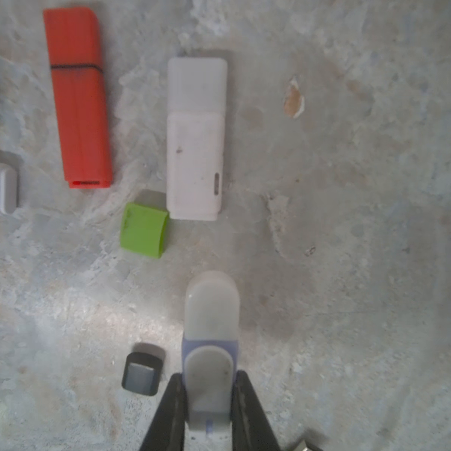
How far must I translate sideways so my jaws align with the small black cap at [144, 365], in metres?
0.030 metres to the left
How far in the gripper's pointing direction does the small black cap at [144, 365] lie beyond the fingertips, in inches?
0.7 inches
